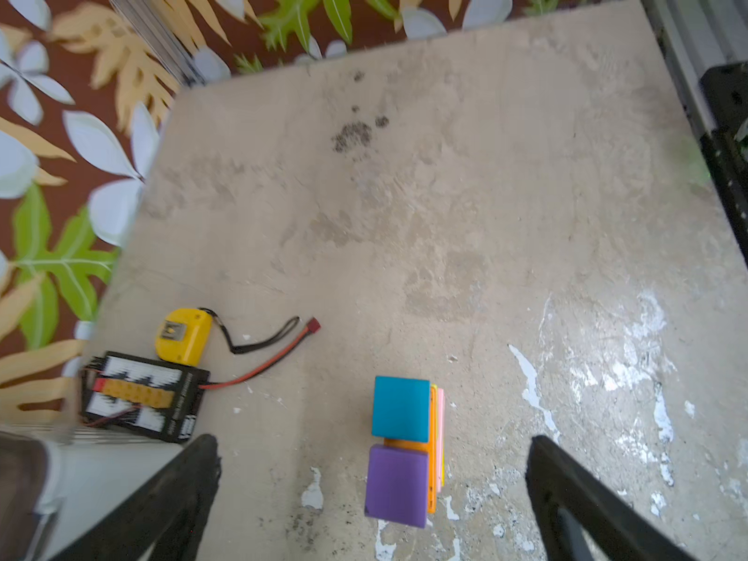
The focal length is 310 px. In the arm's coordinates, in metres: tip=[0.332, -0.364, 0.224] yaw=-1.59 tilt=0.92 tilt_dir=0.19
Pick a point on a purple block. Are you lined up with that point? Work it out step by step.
Purple block: at (397, 485)
Spot straight below the gripper: (408, 447)
Offset right in the picture ≈ -0.007 m
Offset up in the picture ≈ -0.016 m
Picture right, in the arm's axes = (cos(yaw), sin(yaw)) = (cos(-1.59), sin(-1.59)) = (-0.019, -1.000)
Picture up, in the arm's axes = (-sin(yaw), cos(yaw)) = (1.000, -0.019)
Move = offset right × picture right + offset up × picture up = -0.007 × (-0.019, -1.000) + (-0.016) × (1.000, -0.019) = (-0.016, 0.007) m
Target = tip + move = (0.332, -0.364) + (-0.016, 0.007) = (0.316, -0.357) m
Distance to move = √((-0.016)² + 0.007²) = 0.017 m
Lined up (within 0.02 m)? 0.017 < 0.02, so yes
